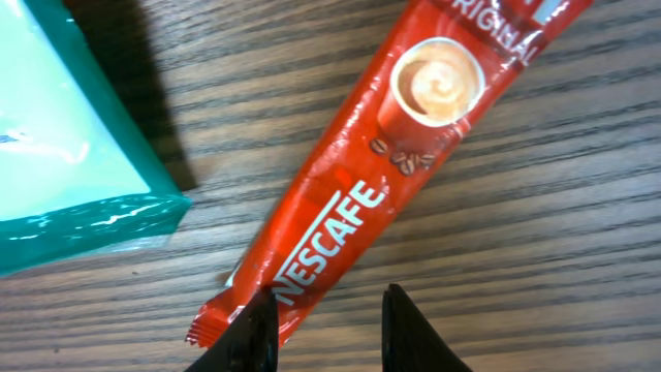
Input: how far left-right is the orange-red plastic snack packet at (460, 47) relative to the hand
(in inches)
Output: Right by 1in
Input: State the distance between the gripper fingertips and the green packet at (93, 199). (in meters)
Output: 0.07m
